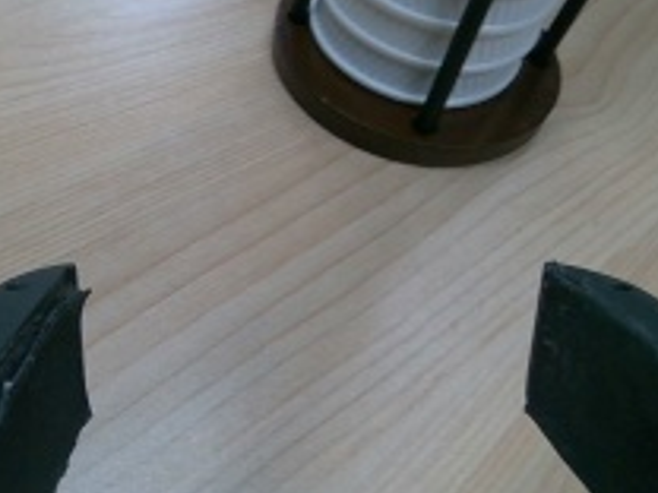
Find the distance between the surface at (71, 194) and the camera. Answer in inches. 7.9 inches
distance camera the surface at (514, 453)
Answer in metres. 0.187 metres
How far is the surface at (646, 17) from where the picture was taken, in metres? 0.324 metres
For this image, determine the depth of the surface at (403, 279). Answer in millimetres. 211 millimetres
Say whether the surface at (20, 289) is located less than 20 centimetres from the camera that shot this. yes
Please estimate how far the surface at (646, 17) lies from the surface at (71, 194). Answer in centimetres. 26.2 centimetres
